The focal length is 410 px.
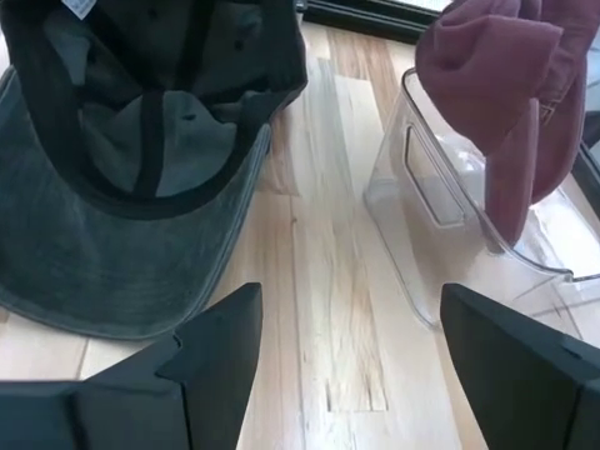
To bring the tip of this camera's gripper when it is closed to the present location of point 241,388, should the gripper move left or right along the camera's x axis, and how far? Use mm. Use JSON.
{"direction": "left", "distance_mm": 27}

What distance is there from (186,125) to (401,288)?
19.5cm

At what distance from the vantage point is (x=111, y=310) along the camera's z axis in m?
0.23

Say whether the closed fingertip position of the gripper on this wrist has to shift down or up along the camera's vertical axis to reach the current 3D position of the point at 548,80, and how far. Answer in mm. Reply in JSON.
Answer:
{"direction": "up", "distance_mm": 90}

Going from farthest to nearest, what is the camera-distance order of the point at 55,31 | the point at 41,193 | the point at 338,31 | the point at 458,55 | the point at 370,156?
the point at 338,31 → the point at 370,156 → the point at 55,31 → the point at 41,193 → the point at 458,55

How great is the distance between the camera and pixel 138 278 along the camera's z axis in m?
0.24

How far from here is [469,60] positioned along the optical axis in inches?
7.99

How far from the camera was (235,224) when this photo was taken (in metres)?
0.22

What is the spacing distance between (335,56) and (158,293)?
1.176 ft

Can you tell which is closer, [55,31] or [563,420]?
[563,420]

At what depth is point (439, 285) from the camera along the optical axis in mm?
306

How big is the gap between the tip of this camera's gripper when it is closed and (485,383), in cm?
3.8

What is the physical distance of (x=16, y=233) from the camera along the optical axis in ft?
0.73

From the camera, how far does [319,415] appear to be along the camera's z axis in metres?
0.23

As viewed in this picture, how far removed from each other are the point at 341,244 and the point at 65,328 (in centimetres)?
18.7

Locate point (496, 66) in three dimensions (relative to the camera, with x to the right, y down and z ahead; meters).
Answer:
(0.096, -0.077, 0.194)

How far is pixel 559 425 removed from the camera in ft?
0.20

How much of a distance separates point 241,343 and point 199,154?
0.22 meters

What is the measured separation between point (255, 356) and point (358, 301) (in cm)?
19.5

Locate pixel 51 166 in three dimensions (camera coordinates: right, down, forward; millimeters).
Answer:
(-147, -34, 244)

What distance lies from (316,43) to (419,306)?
0.34 meters

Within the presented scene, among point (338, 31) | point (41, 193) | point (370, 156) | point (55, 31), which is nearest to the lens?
point (41, 193)

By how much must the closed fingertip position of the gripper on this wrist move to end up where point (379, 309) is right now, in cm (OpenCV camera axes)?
(4.2, 4.0, 17.5)

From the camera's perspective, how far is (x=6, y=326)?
22.4cm

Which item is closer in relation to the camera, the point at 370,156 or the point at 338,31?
the point at 370,156

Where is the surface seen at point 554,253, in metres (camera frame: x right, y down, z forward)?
(0.231, 0.026, 0.358)

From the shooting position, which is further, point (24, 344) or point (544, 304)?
point (544, 304)
